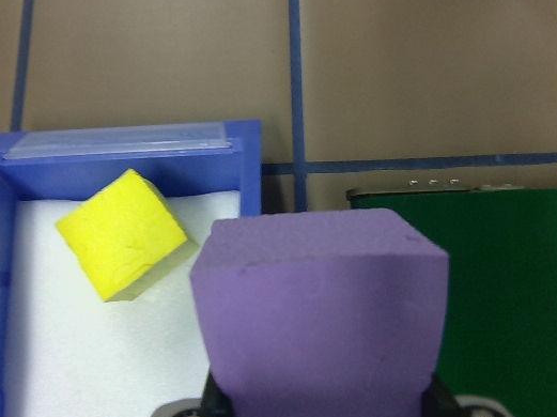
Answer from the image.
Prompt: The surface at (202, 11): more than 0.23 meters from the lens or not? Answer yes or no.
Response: Yes

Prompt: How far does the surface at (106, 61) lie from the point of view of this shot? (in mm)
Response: 423

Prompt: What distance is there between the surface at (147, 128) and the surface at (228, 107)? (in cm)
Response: 8.1

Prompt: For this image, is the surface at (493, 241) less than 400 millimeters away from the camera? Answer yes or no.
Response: Yes

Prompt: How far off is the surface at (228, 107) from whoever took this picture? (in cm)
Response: 41.5

